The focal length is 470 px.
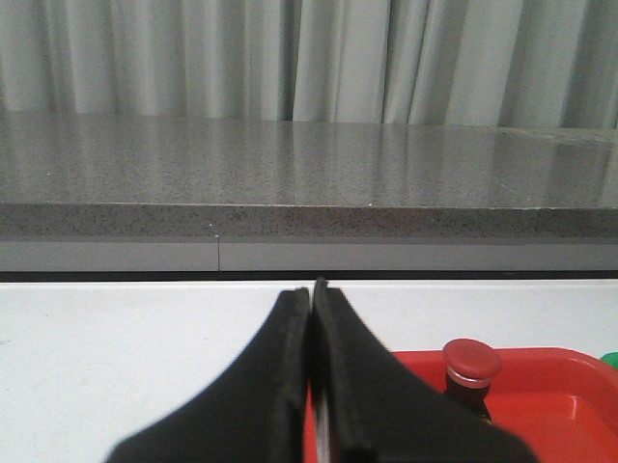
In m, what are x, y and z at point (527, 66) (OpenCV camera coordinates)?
(0.480, -0.318, 1.052)

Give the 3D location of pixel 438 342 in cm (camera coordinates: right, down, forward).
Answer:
(12.7, 13.1, 46.9)

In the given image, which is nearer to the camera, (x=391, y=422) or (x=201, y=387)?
(x=391, y=422)

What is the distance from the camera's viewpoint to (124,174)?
636mm

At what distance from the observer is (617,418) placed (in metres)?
0.36

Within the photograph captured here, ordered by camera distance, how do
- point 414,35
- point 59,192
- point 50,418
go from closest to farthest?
1. point 50,418
2. point 59,192
3. point 414,35

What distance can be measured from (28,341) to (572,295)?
58.5cm

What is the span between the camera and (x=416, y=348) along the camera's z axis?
18.03 inches

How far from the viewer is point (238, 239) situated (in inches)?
21.93

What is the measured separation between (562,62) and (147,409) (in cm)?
104.9

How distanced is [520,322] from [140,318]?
39.8 cm

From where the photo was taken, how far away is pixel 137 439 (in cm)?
6.1

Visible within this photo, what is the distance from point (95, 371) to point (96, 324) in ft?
0.25

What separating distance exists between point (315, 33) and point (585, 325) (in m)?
0.76

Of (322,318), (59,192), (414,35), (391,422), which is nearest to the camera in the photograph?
(391,422)

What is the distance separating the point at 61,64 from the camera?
1028mm

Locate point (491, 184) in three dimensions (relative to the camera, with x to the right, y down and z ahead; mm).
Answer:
(251, -35, 654)

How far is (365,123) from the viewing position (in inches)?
42.41

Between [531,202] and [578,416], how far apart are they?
27.6 centimetres

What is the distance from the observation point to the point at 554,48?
102.4cm

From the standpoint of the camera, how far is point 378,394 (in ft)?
0.23

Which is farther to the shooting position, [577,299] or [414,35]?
[414,35]

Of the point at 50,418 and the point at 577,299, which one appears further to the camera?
the point at 577,299
